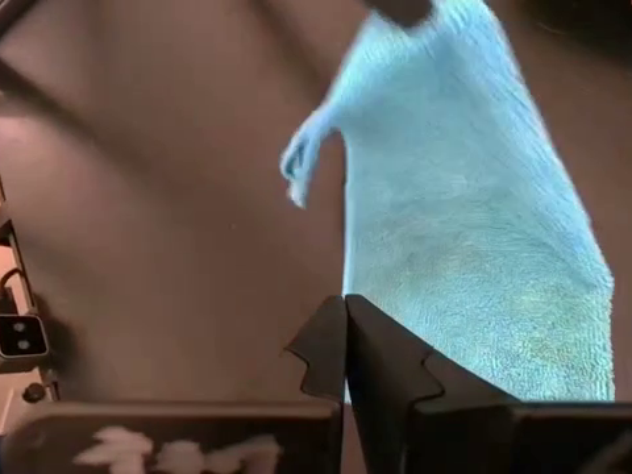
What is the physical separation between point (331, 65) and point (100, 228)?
26.2cm

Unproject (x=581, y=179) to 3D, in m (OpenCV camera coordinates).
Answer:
(0.167, -0.036, 0.273)

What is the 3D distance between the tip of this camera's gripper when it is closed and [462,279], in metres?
0.17

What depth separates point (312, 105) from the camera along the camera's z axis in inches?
13.97

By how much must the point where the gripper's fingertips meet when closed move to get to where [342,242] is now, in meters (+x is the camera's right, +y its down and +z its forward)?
(0.013, -0.015, 0.208)

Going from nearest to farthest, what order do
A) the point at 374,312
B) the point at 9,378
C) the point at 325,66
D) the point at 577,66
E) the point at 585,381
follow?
the point at 374,312 < the point at 585,381 < the point at 577,66 < the point at 325,66 < the point at 9,378

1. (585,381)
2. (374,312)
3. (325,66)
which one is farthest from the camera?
(325,66)

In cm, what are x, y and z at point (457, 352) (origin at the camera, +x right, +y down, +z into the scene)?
(8.4, 6.9, 25.6)

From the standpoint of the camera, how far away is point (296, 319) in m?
0.32

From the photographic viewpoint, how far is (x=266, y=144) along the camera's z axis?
36.1cm

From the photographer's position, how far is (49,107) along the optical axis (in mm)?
475

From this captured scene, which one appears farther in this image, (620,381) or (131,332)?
(131,332)

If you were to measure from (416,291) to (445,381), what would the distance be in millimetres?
207

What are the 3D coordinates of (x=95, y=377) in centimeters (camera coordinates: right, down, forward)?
(-19.4, 12.3, 36.5)

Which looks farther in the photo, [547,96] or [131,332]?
[131,332]

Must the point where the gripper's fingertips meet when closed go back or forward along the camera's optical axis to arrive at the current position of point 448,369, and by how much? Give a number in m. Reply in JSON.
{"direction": "back", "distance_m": 0.042}

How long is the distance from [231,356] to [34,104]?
1.299 feet

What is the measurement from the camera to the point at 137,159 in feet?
1.34

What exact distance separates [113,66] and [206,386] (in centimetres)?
35.3

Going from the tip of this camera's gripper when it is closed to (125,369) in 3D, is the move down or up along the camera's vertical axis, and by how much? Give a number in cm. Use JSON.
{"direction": "down", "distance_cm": 9.4}

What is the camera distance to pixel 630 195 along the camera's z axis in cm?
26.2

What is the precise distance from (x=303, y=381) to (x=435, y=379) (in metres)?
0.02

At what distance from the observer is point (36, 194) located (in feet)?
1.46

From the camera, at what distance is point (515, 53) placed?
1.007ft

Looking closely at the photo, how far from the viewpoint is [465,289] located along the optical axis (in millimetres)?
257

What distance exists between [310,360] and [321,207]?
0.27 metres
